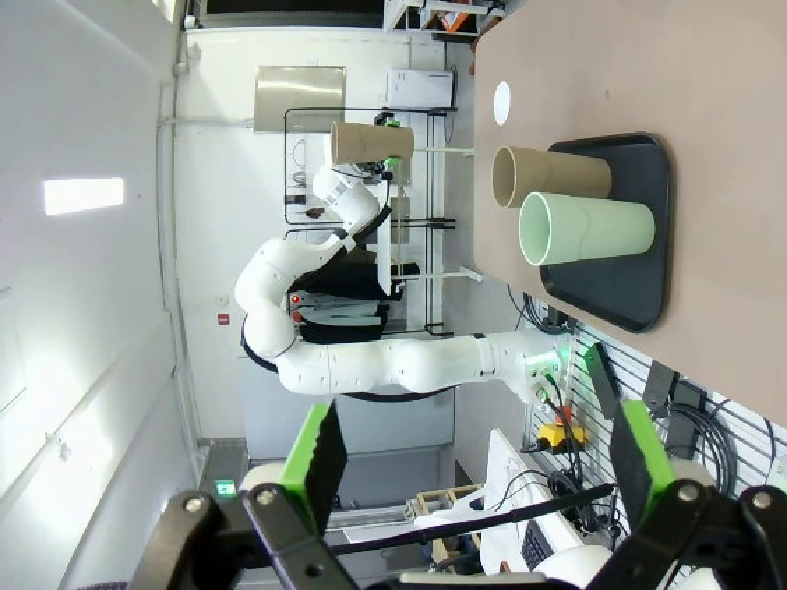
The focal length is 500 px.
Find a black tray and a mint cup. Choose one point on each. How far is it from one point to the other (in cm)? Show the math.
Black tray: at (616, 289), depth ≈ 69.4 cm
Mint cup: at (563, 228), depth ≈ 55.0 cm
Offset in the image plane ≈ 13.7 cm
Depth offset = 69.4 − 55.0 = 14.4 cm
Total distance = √(offset in the image plane² + depth offset²) = √(13.7² + 14.4²) = 19.9 cm
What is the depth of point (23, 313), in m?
1.781
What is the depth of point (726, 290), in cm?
48.5
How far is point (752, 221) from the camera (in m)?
0.445
